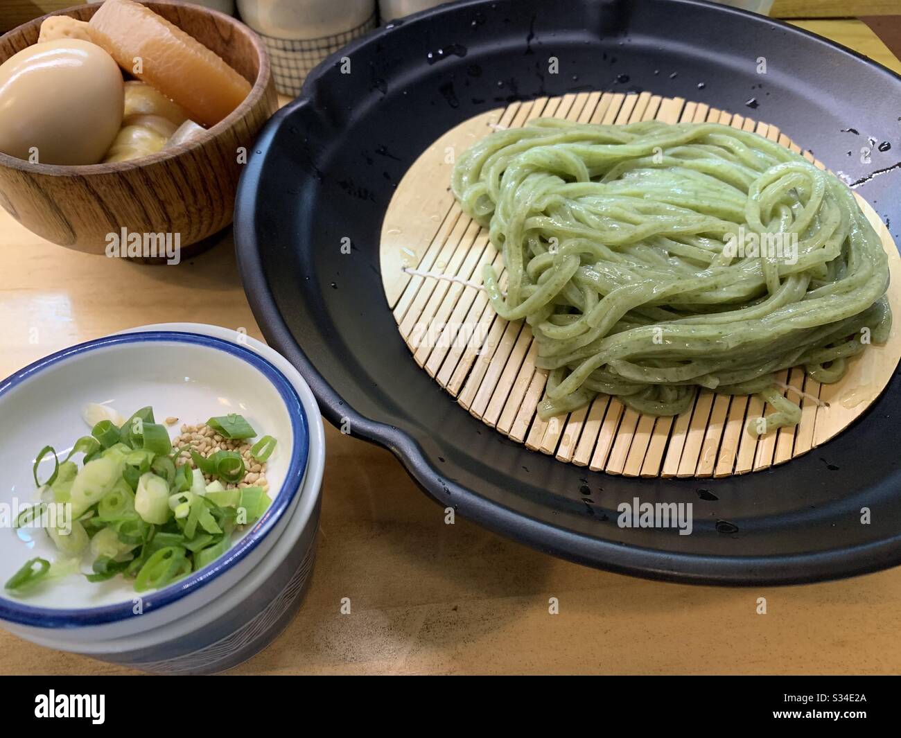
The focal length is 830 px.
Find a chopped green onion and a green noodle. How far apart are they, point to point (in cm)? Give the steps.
Chopped green onion: at (143, 501), depth ≈ 22.0 cm
Green noodle: at (672, 260), depth ≈ 30.8 cm
Difference in the image plane ≈ 17.9 cm
Depth difference = 30.8 − 22.0 = 8.8 cm
Straight-line distance = √(difference in the image plane² + depth difference²) = √(17.9² + 8.8²) = 19.9 cm
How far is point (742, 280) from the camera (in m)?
0.294
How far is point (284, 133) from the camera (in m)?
0.318
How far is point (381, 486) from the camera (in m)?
0.290
